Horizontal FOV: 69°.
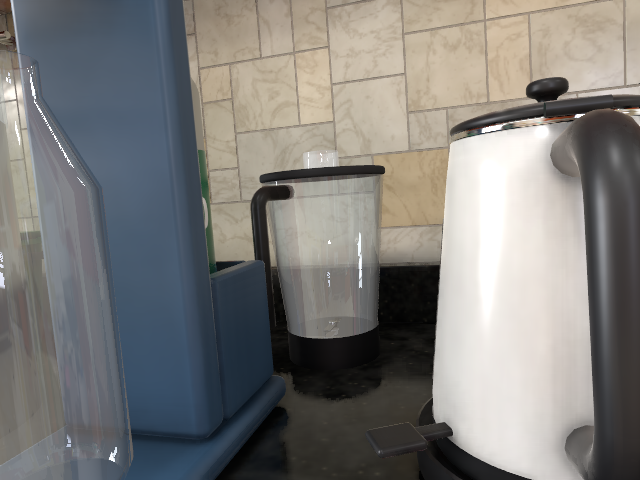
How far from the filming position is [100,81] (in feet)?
0.973

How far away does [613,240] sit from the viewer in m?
0.159

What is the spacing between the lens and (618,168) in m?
0.159

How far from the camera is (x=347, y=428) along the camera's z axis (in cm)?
36.3

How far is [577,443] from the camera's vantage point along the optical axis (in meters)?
0.208

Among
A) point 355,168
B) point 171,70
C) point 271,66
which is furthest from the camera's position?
point 271,66

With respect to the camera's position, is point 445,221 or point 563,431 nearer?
point 563,431

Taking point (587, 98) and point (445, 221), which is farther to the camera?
point (445, 221)

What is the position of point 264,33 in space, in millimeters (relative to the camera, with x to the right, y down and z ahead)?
(-80, -296, 667)

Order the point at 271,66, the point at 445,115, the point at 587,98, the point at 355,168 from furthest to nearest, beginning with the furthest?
the point at 271,66
the point at 445,115
the point at 355,168
the point at 587,98

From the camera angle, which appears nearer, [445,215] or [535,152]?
[535,152]

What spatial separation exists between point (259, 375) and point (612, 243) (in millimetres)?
294

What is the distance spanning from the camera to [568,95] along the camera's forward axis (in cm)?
56.8

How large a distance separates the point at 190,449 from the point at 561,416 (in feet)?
0.722

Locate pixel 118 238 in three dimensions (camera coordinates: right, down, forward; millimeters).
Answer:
(-133, -1, 306)

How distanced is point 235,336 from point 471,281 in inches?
7.10

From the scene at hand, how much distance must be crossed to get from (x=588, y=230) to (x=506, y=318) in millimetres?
84

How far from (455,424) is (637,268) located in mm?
151

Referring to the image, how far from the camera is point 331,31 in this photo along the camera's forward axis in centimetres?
64.0

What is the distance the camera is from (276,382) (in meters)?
0.404

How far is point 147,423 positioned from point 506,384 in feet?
0.761

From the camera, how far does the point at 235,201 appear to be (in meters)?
0.710

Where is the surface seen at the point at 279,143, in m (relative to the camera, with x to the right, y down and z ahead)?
(-0.059, -0.141, 0.679)
